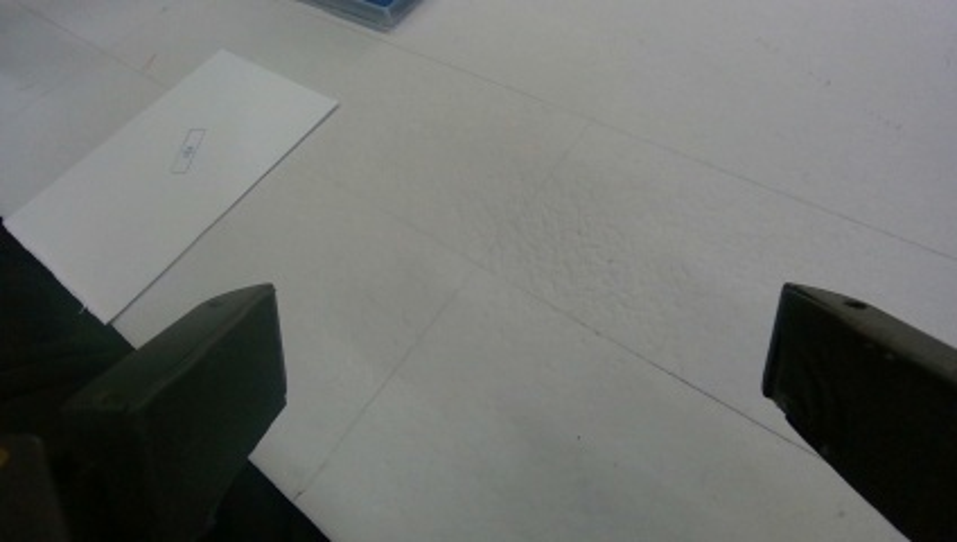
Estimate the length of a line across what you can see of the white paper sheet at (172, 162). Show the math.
Actual size ≈ 14.8 cm
Edges: (55, 274), (268, 72)
Size in pixels = √((268 - 55)² + (274 - 72)²) = 294 px
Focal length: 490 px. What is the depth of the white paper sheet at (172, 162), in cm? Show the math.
Depth = focal length × actual size / size in pixels = 490 × 14.8 / 294 = 24.7 cm
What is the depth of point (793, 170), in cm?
20.4
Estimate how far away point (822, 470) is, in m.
0.150
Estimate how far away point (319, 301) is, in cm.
20.2
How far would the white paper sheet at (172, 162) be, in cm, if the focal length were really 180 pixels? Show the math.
Depth = focal length × actual size / size in pixels = 180 × 14.8 / 294 = 9.1 cm
